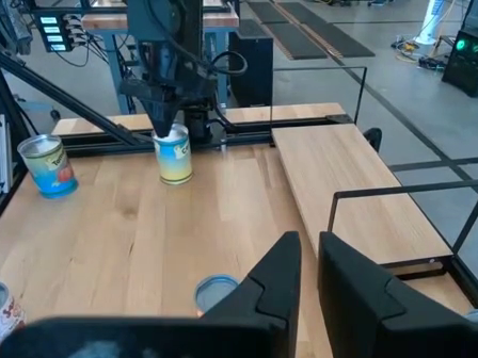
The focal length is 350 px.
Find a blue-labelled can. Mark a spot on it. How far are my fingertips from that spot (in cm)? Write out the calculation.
Where the fingertips would meet: at (306, 248), depth ~ 10.9 cm
Blue-labelled can: at (172, 145), depth ~ 63.6 cm
Ahead = object depth - fingertip depth = 63.6 - 10.9 = 52.7 cm
Right of the fingertips ~ -19.5 cm
Down from the fingertips ~ -9.9 cm
Straight-line distance = sqrt(ahead**2 + right**2 + down**2) = sqrt(52.7**2 + (-19.5)**2 + (-9.9)**2) = 57.1 cm
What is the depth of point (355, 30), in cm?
505.6
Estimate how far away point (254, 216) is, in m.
0.617
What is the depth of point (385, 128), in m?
2.748
